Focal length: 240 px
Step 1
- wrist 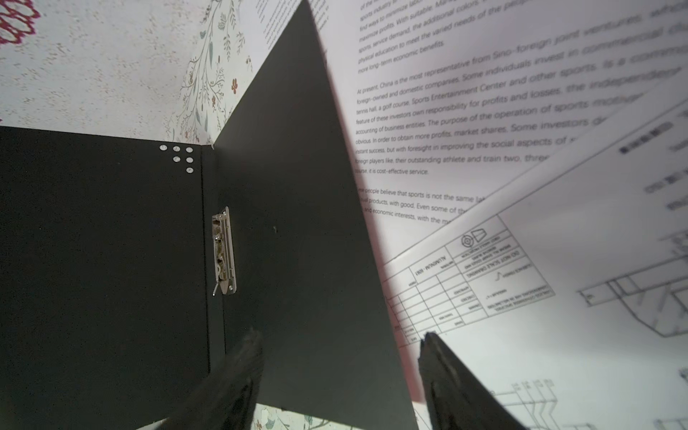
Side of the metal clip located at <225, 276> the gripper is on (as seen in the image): right
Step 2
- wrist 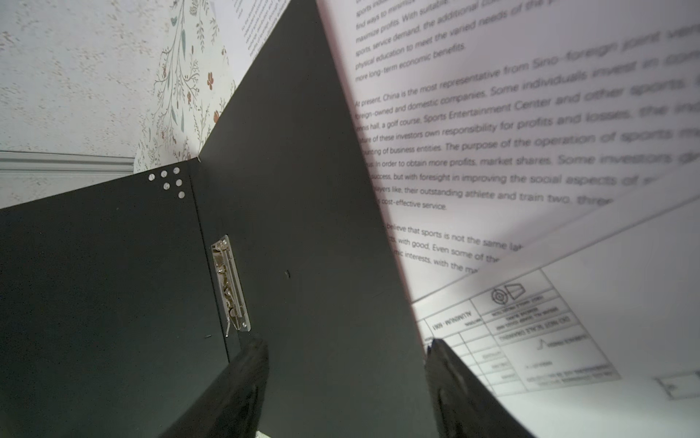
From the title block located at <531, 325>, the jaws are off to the left as seen in the photo.
